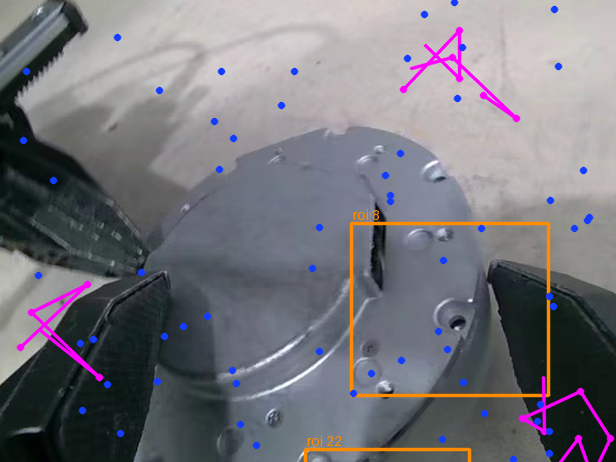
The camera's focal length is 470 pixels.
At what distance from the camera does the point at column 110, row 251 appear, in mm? 121 millimetres.
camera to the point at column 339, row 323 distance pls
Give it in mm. 87 millimetres.
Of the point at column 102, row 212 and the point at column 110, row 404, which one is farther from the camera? The point at column 102, row 212.
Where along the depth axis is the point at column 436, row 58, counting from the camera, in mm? 173 millimetres.
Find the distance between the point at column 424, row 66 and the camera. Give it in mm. 173 millimetres.
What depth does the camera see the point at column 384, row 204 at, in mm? 104 millimetres.
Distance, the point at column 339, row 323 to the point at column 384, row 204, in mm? 31 millimetres.
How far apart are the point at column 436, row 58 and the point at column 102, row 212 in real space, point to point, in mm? 127 millimetres.
